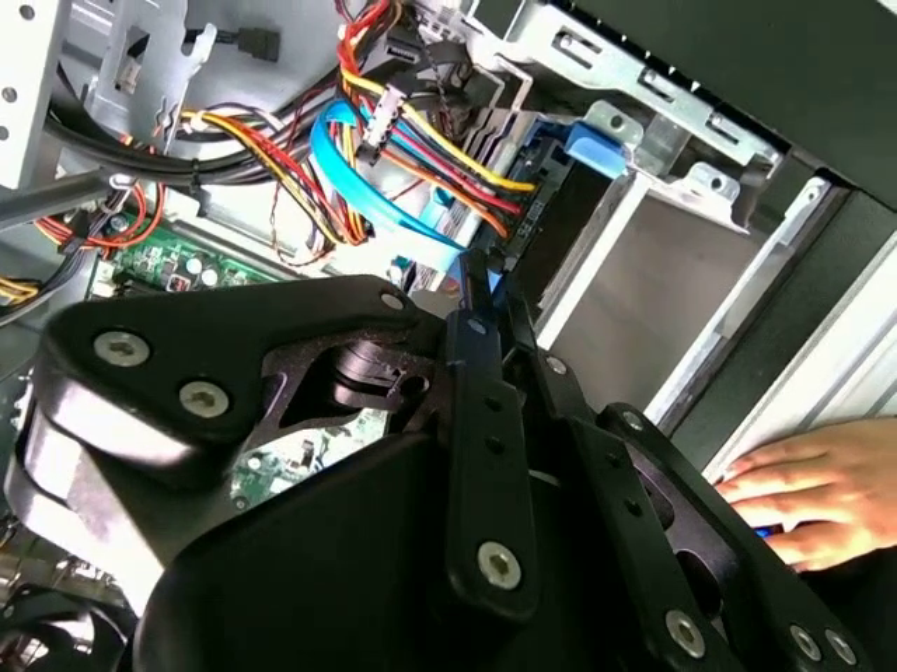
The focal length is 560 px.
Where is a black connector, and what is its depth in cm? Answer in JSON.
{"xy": [259, 42], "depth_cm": 27.4}
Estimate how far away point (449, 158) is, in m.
0.155
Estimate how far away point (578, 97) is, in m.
0.164
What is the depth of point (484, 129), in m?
0.236
